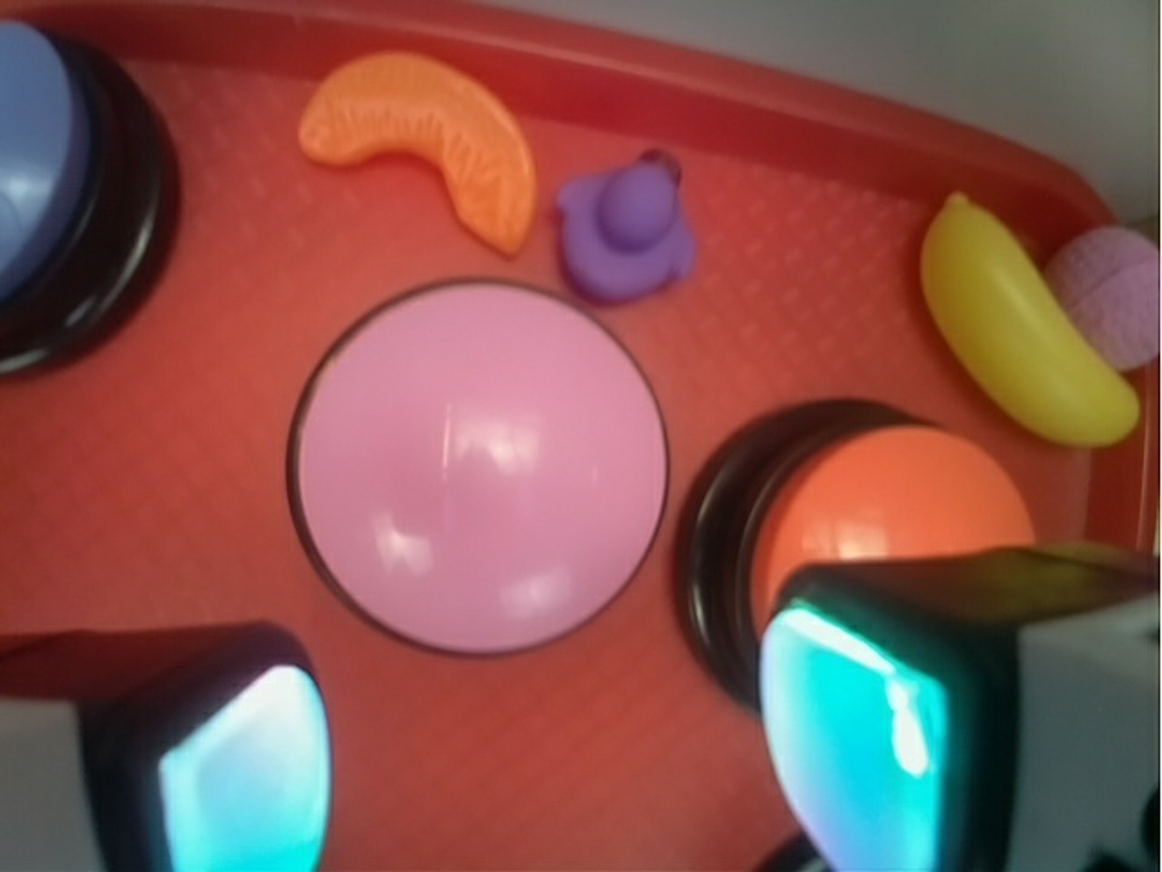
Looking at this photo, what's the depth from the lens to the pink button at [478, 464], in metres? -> Approximately 0.114 metres
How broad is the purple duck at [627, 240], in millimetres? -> Approximately 29 millimetres
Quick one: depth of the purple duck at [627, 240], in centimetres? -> Approximately 13.4 centimetres
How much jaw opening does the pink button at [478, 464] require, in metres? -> Approximately 0.072 metres
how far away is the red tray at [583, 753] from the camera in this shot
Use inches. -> Approximately 5.9 inches
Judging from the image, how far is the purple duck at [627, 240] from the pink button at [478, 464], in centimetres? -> Approximately 6.2 centimetres
